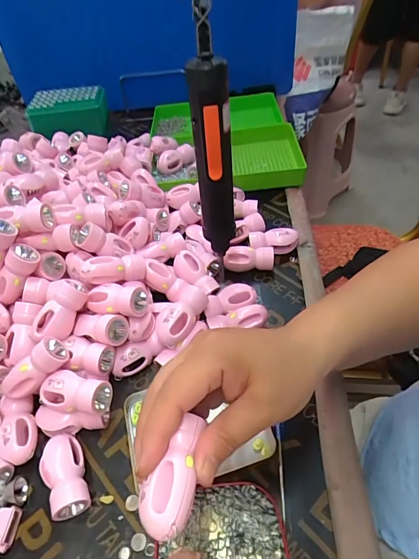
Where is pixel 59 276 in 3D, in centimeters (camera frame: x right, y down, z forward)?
(-16.3, -0.3, 40.3)

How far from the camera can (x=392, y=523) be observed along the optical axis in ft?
1.047

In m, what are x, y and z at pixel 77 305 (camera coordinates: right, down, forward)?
(-0.130, 0.026, 0.366)

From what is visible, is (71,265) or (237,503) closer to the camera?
(237,503)

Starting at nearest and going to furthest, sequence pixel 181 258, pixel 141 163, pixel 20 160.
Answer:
pixel 181 258, pixel 20 160, pixel 141 163

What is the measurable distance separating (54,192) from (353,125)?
160.1 centimetres

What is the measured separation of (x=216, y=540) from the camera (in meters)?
0.291

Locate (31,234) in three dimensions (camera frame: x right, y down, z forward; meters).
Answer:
(-0.187, -0.047, 0.391)

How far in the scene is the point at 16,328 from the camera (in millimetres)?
371

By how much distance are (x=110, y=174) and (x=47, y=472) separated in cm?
39.6

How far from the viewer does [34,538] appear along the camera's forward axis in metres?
0.304

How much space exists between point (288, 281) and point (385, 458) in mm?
214

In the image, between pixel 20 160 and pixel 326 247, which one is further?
pixel 326 247

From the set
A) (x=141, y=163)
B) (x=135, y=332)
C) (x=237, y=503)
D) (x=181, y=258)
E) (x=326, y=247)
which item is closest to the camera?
(x=237, y=503)

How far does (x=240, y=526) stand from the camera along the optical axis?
0.295 metres

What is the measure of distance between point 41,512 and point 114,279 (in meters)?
0.218

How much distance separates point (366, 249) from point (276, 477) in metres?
0.661

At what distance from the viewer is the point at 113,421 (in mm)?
364

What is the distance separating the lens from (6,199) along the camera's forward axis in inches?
16.10

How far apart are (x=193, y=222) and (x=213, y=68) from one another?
10.15 inches

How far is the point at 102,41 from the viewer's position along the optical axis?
2.248ft

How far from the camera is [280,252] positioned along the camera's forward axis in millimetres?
495

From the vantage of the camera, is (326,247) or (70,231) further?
(326,247)
